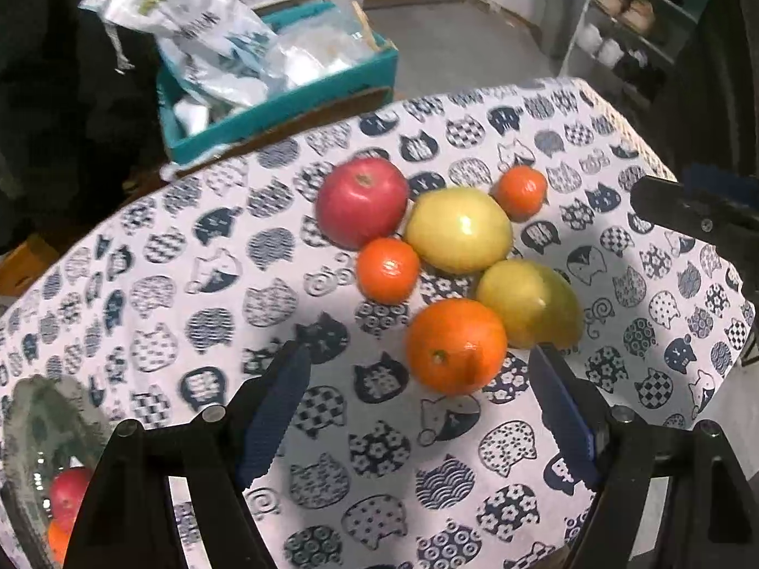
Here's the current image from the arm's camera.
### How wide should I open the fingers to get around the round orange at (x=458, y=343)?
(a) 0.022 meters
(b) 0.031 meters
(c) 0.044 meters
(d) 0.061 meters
d

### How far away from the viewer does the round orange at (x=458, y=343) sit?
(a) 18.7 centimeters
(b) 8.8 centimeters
a

